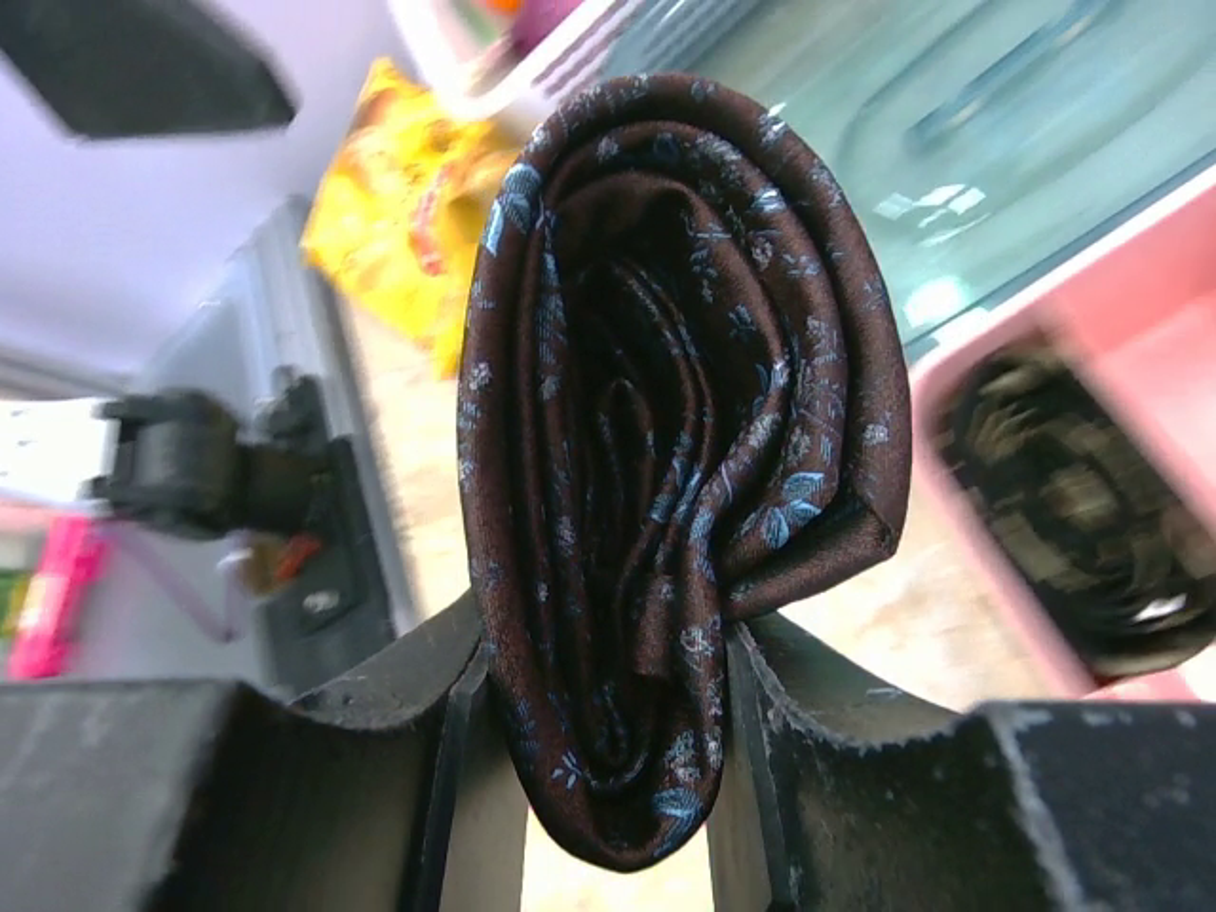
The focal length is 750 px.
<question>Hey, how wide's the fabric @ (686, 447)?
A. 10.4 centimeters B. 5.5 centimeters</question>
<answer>B. 5.5 centimeters</answer>
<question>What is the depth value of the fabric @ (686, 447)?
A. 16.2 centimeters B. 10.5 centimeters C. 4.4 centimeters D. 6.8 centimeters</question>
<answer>B. 10.5 centimeters</answer>
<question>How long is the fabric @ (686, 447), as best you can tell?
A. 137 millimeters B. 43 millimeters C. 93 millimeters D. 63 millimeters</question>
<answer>C. 93 millimeters</answer>
